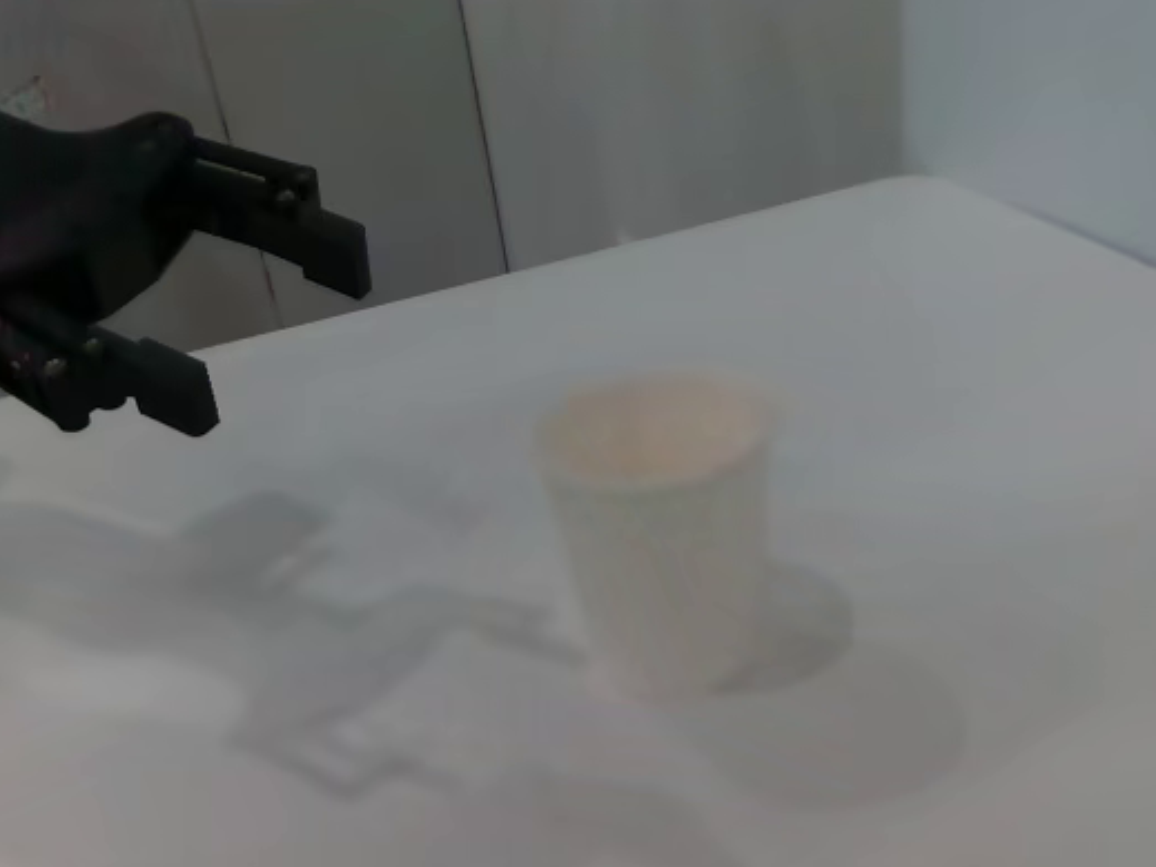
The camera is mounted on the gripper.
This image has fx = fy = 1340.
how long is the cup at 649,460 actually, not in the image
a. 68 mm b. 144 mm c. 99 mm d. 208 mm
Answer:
c.
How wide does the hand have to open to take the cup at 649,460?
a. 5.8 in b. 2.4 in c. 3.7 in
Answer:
b.
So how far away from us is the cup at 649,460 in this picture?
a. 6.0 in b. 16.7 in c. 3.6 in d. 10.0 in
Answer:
b.
